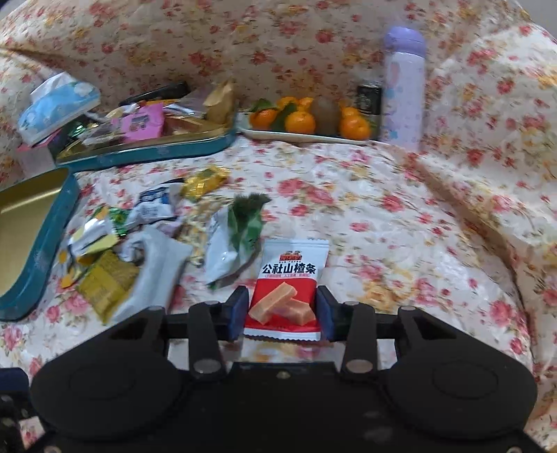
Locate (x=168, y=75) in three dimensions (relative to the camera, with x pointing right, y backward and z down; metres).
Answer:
(-0.213, -0.378, -0.279)

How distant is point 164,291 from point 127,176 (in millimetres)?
211

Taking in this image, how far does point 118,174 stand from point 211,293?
0.234 meters

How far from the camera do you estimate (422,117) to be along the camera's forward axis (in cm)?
31.3

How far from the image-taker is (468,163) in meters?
0.256

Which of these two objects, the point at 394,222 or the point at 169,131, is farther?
the point at 169,131

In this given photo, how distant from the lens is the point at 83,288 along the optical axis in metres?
0.144

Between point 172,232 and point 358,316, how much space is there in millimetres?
161

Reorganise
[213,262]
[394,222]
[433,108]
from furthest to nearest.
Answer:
[433,108], [394,222], [213,262]

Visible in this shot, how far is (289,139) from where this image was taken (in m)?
0.330

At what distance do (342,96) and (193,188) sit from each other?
0.315 metres

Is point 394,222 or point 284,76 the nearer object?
point 394,222

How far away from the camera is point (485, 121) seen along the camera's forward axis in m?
0.217

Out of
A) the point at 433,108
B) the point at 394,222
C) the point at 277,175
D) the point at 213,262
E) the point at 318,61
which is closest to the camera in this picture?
the point at 213,262

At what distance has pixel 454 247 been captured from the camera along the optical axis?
0.202 meters

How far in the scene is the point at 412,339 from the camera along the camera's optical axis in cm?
6.7

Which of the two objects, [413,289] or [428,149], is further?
[428,149]

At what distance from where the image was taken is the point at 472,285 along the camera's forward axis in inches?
6.77

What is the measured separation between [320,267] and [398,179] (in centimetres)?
18.3

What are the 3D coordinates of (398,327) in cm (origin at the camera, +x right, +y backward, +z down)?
(4.0, -8.1, 3.5)

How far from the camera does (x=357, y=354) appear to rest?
0.198ft

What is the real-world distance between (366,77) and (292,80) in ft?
0.413

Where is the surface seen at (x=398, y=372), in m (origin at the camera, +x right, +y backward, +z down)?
(0.027, -0.051, 0.034)
